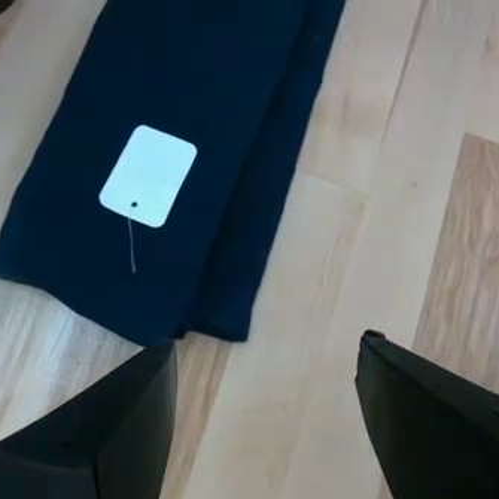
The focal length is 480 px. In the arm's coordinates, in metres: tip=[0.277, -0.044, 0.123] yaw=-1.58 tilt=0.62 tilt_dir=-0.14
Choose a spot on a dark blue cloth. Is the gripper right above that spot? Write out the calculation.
Dark blue cloth: at (200, 67)
Where the gripper would land: (214, 383)
Gap right in the picture: about -0.011 m
Gap up in the picture: about 0.166 m
Picture right, in the arm's axes = (cos(yaw), sin(yaw)) = (cos(-1.58), sin(-1.58)) = (-0.009, -1.000)
Picture up, in the arm's axes = (-sin(yaw), cos(yaw)) = (1.000, -0.009)
Move = gap right * picture right + gap up * picture up = -0.011 * (-0.009, -1.000) + 0.166 * (1.000, -0.009) = (0.166, 0.010) m
Target = tip + move = (0.277, -0.044) + (0.166, 0.010) = (0.443, -0.034) m
Length of the move = sqrt(0.166^2 + 0.010^2) = 0.166 m
Lined up (within 0.02 m)? 0.166 >= 0.02, so no
